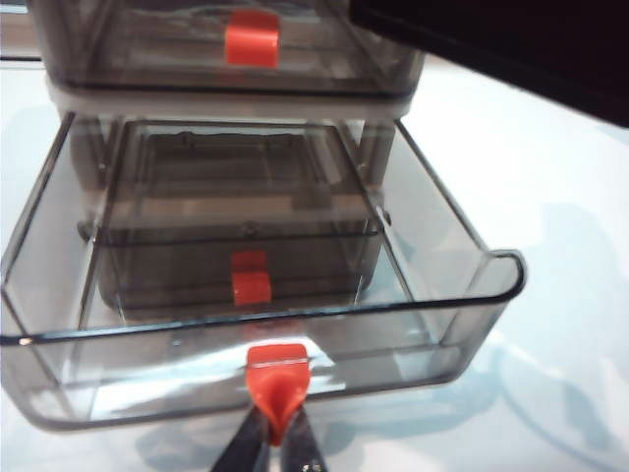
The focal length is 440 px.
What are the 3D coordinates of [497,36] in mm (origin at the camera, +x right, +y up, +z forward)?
(44, 50, 112)

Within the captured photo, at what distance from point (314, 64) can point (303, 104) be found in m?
0.014

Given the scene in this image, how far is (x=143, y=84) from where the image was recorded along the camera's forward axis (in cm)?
14.2

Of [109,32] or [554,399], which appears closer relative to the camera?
[109,32]

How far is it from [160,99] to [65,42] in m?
0.030

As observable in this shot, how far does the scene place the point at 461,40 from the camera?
11.5 centimetres

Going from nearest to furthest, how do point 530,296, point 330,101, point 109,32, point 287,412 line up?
1. point 287,412
2. point 109,32
3. point 330,101
4. point 530,296

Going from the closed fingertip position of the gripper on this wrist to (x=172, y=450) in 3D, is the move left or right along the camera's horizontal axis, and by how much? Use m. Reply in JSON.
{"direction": "left", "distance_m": 0.046}

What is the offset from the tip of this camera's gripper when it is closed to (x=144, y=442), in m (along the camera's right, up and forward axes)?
(-0.057, -0.039, 0.072)

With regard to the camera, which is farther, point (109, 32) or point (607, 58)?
point (109, 32)

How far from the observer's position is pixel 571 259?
0.285 m

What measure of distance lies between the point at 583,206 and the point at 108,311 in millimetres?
325

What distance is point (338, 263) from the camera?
209mm

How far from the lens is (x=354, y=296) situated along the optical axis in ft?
0.737

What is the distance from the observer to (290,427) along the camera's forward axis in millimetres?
86

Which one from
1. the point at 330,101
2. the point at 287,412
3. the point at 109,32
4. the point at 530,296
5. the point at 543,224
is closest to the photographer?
the point at 287,412

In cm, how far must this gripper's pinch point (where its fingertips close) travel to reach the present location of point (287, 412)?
0.4

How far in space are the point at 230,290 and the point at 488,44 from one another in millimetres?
142

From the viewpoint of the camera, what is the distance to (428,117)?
42.5 cm

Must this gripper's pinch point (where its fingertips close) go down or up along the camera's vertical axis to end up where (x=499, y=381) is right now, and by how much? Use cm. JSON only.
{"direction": "down", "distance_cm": 2.9}

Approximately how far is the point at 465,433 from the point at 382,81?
0.473ft

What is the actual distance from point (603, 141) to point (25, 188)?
0.484 m

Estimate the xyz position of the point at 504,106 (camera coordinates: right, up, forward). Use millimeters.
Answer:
(190, 137, 469)

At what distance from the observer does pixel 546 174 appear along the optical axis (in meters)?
0.367

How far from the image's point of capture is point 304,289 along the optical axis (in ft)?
0.699

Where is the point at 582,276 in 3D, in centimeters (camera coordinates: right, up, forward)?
(15.7, -2.4, 27.2)

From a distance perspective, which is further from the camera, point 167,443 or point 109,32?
point 167,443
